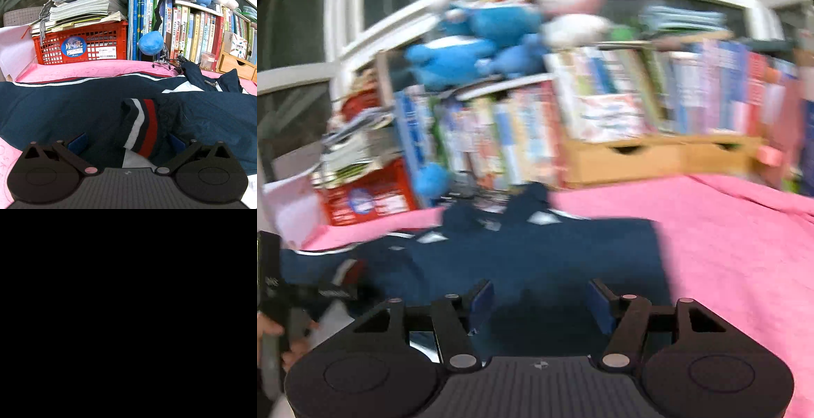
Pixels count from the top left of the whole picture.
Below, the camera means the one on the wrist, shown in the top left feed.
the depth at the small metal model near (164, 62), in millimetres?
The small metal model near (164, 62) sits about 329mm away.

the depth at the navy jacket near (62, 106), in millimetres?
The navy jacket near (62, 106) sits about 193mm away.

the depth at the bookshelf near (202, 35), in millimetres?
The bookshelf near (202, 35) sits about 349mm away.

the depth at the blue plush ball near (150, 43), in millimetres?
The blue plush ball near (150, 43) sits about 300mm away.

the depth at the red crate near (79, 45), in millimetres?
The red crate near (79, 45) sits about 356mm away.

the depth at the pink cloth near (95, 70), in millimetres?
The pink cloth near (95, 70) sits about 320mm away.

